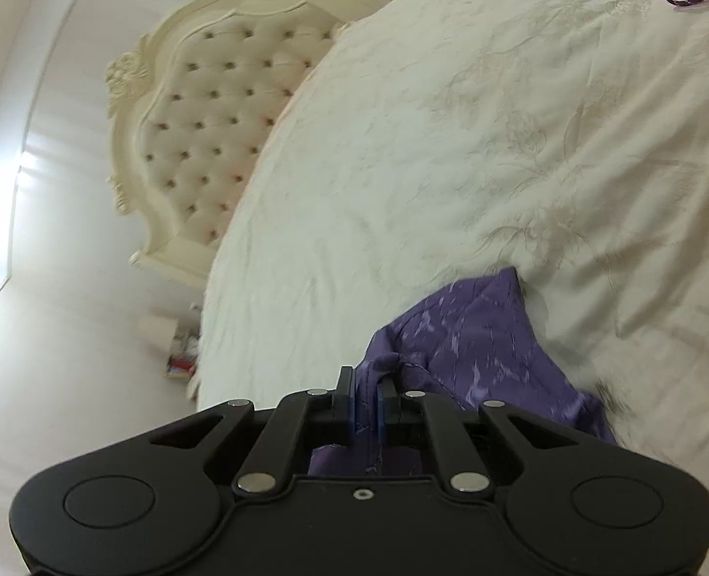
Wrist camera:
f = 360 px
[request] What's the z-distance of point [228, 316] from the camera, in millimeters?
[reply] ~1088mm.
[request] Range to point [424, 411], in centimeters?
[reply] ~9cm.
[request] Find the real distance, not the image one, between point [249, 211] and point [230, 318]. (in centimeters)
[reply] ~47cm.
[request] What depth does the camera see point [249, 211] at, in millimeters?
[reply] ~1326mm.
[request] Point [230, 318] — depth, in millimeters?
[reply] ~1052mm.
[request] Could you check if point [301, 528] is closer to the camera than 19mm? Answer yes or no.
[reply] No.
